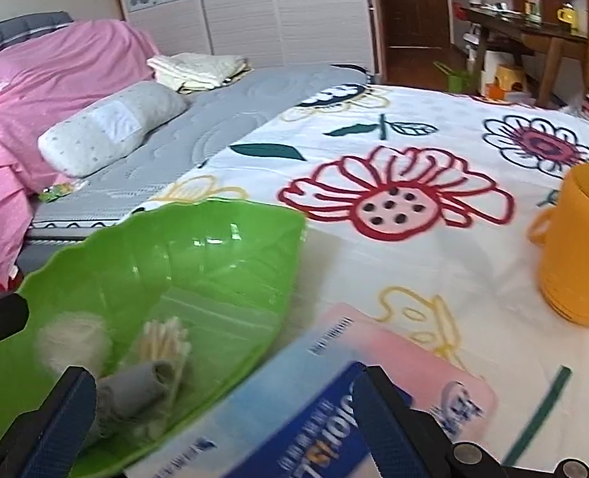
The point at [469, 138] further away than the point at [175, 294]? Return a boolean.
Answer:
true
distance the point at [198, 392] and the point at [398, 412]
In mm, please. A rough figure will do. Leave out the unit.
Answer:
131
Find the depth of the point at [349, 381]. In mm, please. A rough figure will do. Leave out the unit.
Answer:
149
